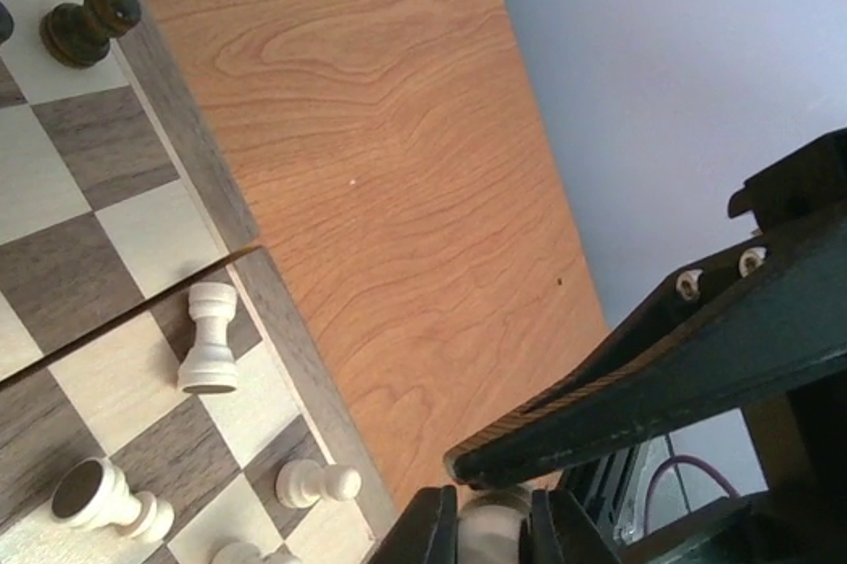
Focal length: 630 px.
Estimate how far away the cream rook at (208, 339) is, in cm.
18.2
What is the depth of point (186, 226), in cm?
19.3
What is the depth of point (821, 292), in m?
0.09
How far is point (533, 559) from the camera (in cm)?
8.7
